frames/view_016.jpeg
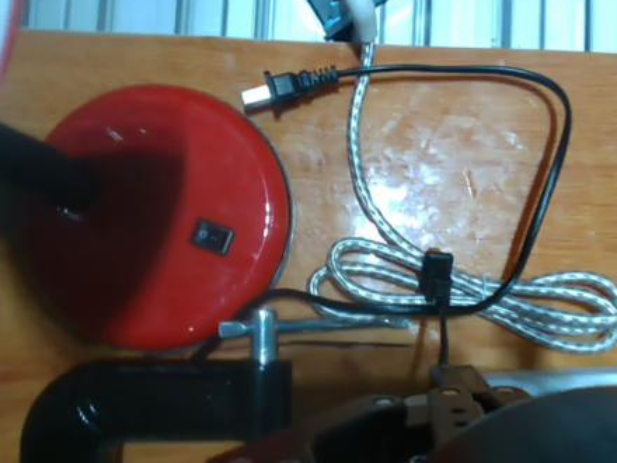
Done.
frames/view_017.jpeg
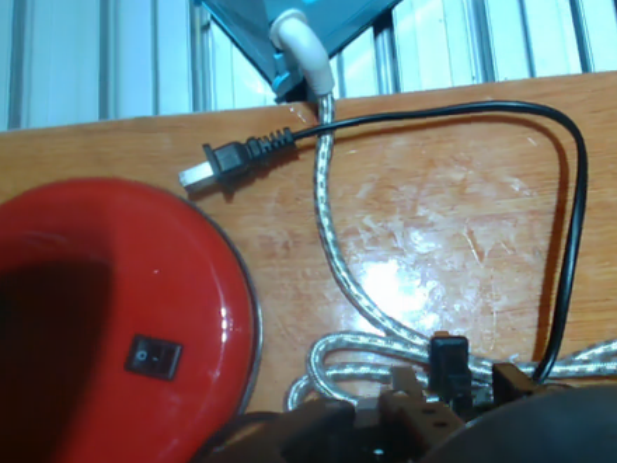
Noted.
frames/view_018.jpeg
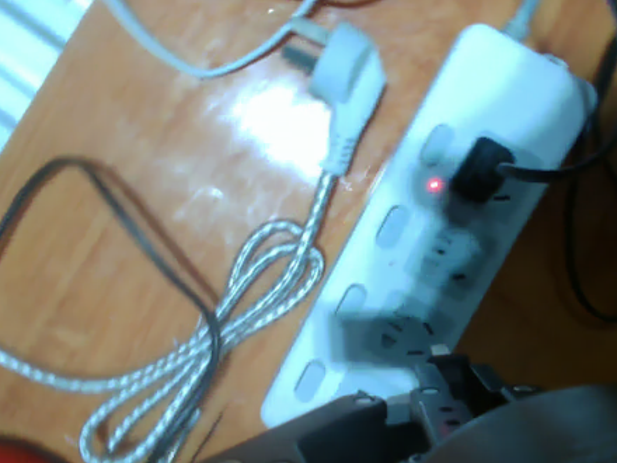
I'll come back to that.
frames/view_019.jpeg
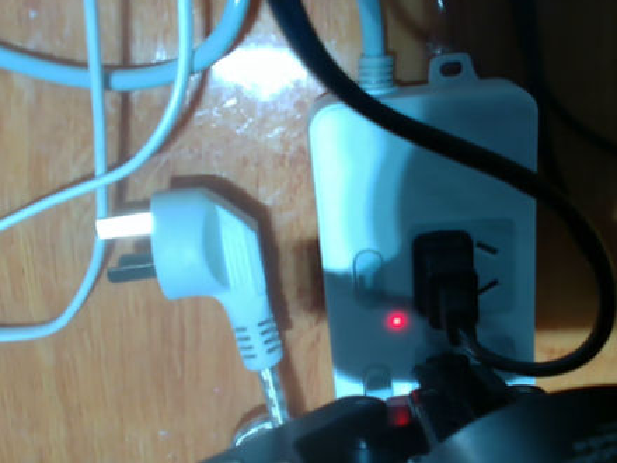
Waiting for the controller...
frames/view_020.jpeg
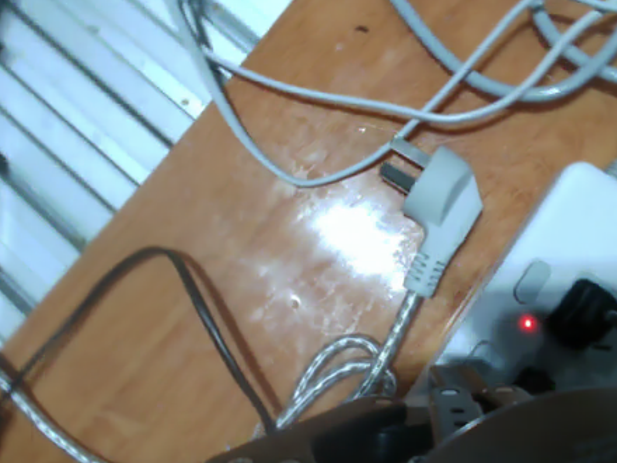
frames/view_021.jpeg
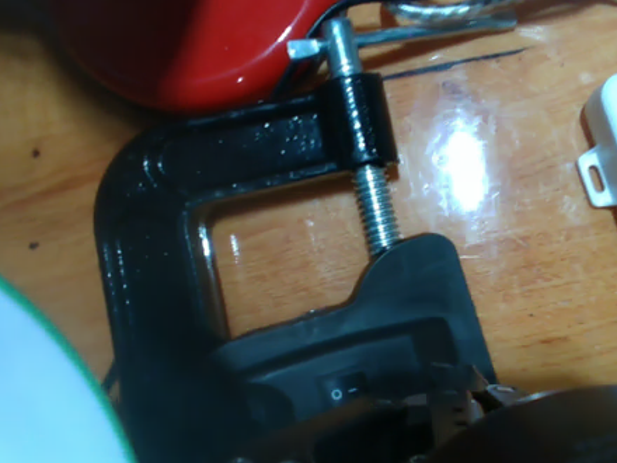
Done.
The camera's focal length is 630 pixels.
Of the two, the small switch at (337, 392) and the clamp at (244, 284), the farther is the clamp.
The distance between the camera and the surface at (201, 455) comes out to 228 mm.
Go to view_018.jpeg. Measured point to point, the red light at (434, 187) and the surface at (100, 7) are 188 mm apart.
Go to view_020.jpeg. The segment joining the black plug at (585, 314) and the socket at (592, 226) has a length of 40 mm.
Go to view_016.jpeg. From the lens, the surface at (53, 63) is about 371 mm away.
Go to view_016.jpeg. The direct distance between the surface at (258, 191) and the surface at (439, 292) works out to 106 mm.
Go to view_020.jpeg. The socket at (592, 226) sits 269 mm from the camera.
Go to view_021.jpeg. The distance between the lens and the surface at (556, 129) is 271 mm.
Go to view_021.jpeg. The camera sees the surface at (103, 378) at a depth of 301 mm.
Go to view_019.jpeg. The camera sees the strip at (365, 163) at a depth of 193 mm.
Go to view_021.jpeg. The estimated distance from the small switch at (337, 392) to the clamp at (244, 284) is 81 mm.
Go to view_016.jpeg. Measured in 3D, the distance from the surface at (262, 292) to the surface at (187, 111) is 102 mm.
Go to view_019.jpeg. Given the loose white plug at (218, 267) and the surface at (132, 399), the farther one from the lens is the surface at (132, 399).
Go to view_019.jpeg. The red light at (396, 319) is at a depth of 209 mm.
